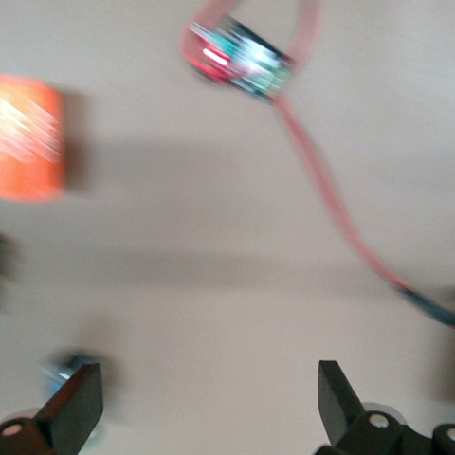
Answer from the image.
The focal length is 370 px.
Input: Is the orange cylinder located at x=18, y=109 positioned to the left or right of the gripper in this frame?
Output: left
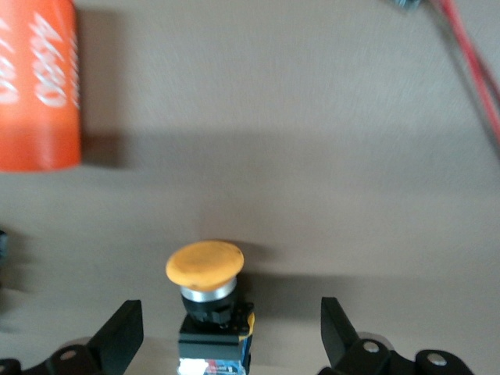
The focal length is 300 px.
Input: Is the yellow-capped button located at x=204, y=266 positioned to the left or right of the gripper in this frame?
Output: left
